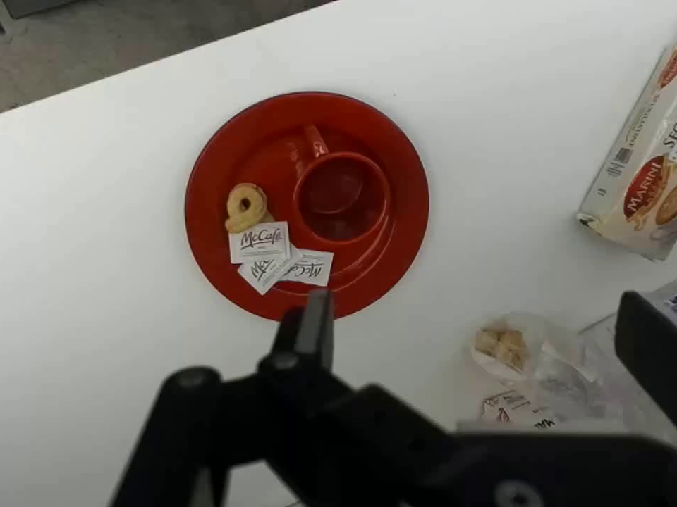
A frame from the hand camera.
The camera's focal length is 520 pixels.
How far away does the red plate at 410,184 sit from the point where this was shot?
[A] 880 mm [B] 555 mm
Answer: [B]
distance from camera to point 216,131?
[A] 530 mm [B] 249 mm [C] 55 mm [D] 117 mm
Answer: [A]
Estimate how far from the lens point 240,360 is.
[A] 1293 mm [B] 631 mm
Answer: [B]
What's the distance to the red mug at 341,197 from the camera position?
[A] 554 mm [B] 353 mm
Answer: [A]
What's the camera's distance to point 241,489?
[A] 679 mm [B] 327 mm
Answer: [A]
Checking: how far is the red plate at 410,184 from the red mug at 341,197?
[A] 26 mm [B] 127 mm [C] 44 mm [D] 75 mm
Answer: [D]
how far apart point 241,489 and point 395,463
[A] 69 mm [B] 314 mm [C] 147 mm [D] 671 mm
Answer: [D]
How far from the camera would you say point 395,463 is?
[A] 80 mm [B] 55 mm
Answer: [A]
